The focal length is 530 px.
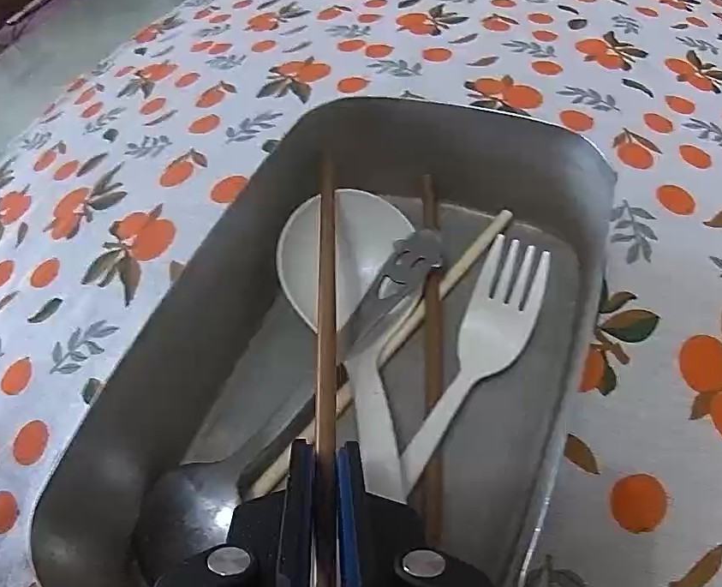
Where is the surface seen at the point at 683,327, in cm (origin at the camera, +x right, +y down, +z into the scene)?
(13.0, 1.2, 18.3)

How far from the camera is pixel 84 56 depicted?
1.542 ft

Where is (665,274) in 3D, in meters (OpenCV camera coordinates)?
(0.131, -0.010, 0.200)

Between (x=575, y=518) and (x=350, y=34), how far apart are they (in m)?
0.359

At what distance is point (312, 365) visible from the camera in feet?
0.637

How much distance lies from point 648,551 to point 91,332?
0.246 metres

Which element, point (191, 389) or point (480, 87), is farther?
point (480, 87)

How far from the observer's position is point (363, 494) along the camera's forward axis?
9.7 centimetres

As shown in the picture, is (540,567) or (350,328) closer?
(540,567)

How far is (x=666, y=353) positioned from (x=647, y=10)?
358 millimetres

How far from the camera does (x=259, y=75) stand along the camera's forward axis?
351mm

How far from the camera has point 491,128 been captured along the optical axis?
0.196 m

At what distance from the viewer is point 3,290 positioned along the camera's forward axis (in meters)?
0.255

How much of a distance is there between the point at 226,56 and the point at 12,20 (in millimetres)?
1330

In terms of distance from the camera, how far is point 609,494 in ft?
0.495

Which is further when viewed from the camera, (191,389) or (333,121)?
(333,121)

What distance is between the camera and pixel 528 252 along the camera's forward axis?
183 mm
